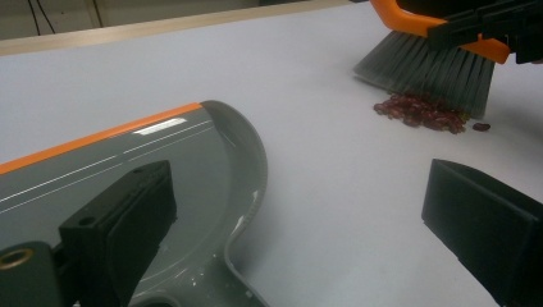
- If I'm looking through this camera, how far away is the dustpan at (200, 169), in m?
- Roughly 0.197 meters.
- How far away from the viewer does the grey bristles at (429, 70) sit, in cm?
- Roughly 30.7 centimeters.
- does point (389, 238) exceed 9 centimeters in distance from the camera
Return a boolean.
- True
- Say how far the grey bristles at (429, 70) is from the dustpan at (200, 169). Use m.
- Roughly 0.273 meters.
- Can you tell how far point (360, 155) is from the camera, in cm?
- Roughly 23.0 centimeters.
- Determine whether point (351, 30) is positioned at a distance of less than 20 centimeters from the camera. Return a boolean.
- False
